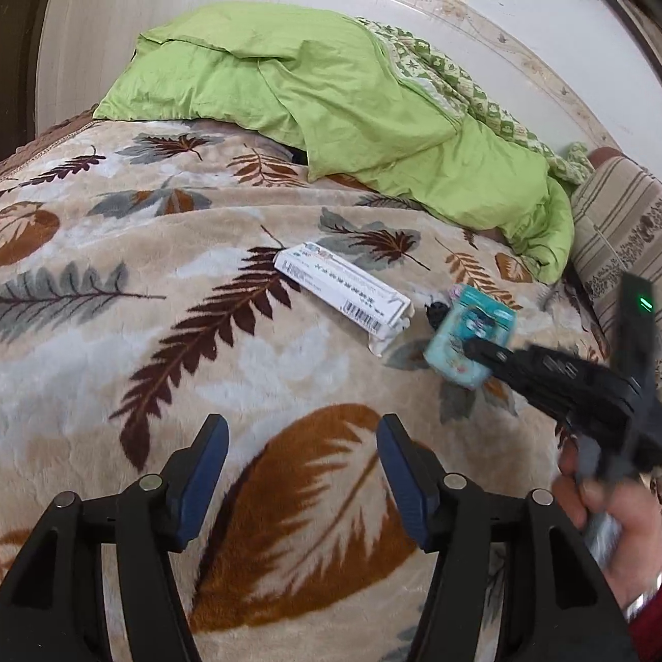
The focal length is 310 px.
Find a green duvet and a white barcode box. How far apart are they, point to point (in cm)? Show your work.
Green duvet: pixel (329, 86), depth ≈ 37.9 cm
White barcode box: pixel (368, 302), depth ≈ 23.8 cm
Difference across the image ≈ 37.6 cm
Depth difference = 37.9 - 23.8 = 14.1 cm
Total distance = √(difference across the image² + depth difference²) = √(37.6² + 14.1²) = 40.2 cm
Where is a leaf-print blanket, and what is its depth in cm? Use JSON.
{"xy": [100, 300], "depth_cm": 18.7}
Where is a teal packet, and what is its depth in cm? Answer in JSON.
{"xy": [476, 315], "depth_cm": 24.1}
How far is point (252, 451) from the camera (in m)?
0.160
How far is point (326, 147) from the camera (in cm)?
41.3
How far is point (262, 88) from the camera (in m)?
0.375
